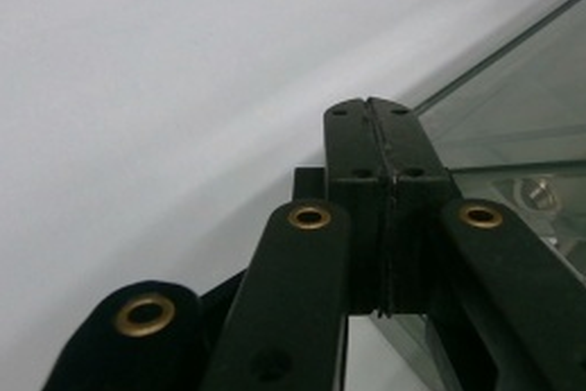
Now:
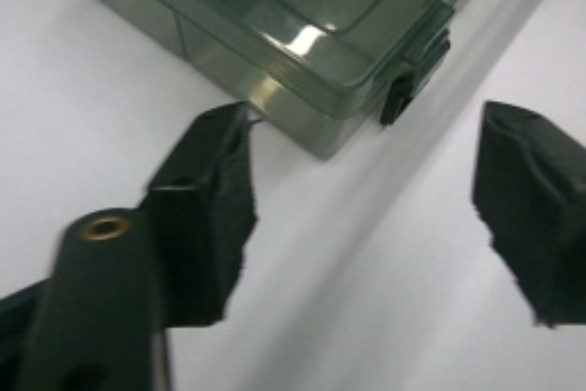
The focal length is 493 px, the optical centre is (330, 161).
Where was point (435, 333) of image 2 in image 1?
out of view
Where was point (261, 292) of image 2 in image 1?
out of view
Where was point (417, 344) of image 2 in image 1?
out of view
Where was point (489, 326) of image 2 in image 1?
out of view
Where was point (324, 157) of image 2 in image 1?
out of view
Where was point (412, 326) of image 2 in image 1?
out of view
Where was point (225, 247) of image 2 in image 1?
on the gripper
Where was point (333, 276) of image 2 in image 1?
out of view
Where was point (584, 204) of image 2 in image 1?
on the gripper
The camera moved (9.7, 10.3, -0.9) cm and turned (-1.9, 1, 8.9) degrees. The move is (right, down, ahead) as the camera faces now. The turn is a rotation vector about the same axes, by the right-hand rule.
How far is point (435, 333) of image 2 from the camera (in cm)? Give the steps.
Same point in image 1: out of view, so can't triangulate
Estimated depth ≈ 14.3 cm
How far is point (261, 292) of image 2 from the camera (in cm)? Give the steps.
Same point in image 1: out of view, so can't triangulate
Estimated depth ≈ 14.3 cm
